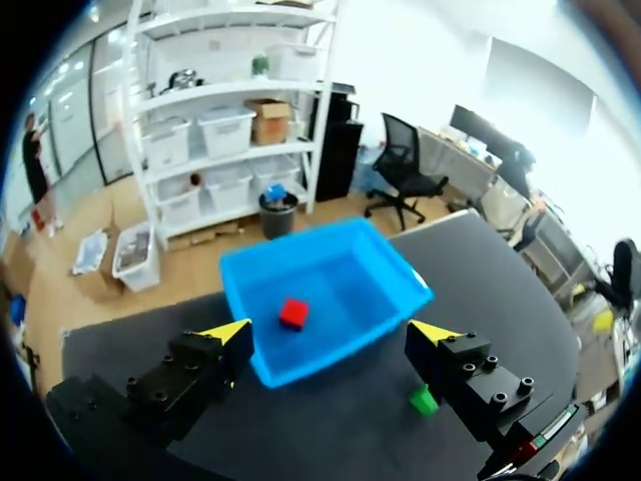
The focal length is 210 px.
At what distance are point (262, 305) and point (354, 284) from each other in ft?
0.47

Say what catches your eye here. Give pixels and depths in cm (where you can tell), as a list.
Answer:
- blue plastic box (301, 365)
- green cube (423, 401): 18.4 cm
- red cube (292, 313): 24.4 cm

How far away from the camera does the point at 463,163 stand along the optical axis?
2329 millimetres

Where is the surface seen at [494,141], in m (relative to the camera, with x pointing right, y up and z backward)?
(2.126, 1.334, -1.863)

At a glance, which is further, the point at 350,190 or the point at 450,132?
the point at 450,132

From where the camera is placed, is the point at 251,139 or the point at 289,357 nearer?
the point at 289,357

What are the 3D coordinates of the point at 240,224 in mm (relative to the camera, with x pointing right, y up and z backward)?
(-643, 146, -1437)

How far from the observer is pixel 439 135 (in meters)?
1.98

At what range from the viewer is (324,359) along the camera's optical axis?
0.17 metres

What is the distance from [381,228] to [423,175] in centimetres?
55.0

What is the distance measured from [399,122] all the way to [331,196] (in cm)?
86.3

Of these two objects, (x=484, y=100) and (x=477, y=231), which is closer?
(x=477, y=231)

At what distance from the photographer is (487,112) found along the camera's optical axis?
196.4cm

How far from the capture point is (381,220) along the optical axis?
175.1 cm

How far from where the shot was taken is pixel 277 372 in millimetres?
216

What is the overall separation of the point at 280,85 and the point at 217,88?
1.115 feet

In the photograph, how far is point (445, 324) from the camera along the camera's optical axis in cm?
29.7

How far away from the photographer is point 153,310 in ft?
0.75
